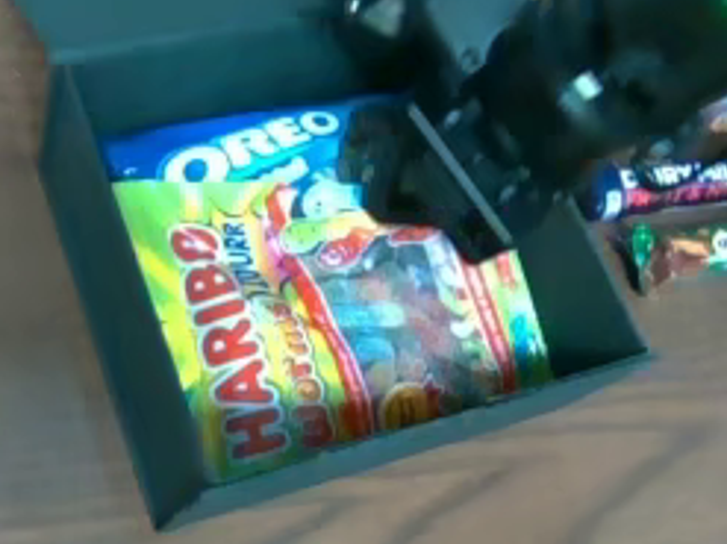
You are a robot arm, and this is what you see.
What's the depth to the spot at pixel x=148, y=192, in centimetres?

I'd say 41.1 cm.

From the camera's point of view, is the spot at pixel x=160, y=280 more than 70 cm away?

No.

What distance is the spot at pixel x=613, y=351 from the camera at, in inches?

I'd estimate 17.1 in.

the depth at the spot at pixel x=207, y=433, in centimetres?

It's roughly 38.6 cm from the lens.

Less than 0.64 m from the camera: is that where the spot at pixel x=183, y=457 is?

Yes.

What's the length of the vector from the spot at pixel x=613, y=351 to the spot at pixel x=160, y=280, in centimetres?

My estimate is 19.3 cm.

